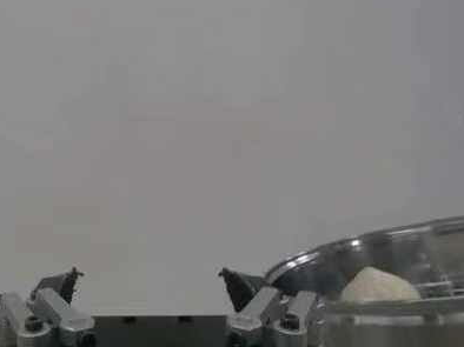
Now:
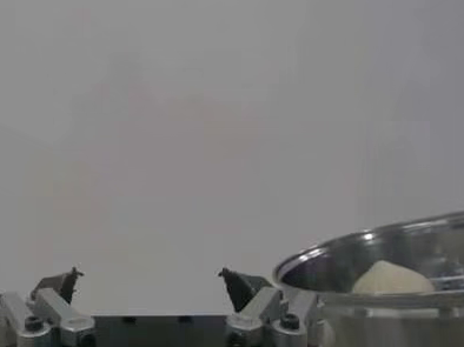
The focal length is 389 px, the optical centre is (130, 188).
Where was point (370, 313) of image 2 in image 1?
[357, 320]
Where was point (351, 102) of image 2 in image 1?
[339, 110]
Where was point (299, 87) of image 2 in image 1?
[288, 95]
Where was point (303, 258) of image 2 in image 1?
[291, 264]
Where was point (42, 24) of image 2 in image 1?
[34, 28]
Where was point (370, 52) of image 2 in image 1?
[357, 61]
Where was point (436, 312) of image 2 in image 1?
[421, 319]
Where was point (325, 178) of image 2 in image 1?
[314, 184]
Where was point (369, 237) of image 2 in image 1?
[356, 243]
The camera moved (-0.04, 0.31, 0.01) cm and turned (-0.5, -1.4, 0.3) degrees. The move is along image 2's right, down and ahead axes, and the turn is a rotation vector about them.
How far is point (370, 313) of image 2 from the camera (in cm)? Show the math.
Same point in image 1: (357, 320)
Lens distortion: small
Corrected for the turn = (357, 320) rotated by (0.5, 1.4, -0.3) degrees = (370, 317)
Disparity in y = 317 - 313 = 4 px, too small to triangulate
Depth by eye ~ 27.3 cm
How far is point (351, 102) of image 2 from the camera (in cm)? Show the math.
Same point in image 1: (339, 110)
Lens distortion: small
Corrected for the turn = (339, 110) rotated by (0.5, 1.4, -0.3) degrees = (351, 104)
Disparity in y = 104 - 102 = 2 px, too small to triangulate
Depth by eye ~ 66.5 cm
